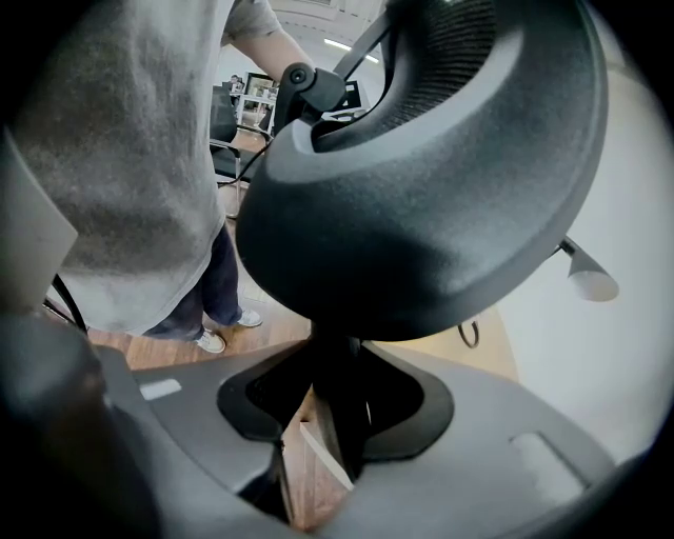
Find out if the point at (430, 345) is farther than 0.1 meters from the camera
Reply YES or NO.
YES
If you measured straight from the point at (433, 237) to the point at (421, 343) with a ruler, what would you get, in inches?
15.1 inches
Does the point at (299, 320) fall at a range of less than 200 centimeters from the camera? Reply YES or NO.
YES
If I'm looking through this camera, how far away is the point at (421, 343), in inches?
13.2 inches
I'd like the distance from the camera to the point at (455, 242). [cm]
5.2 centimeters
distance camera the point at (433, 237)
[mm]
53 millimeters
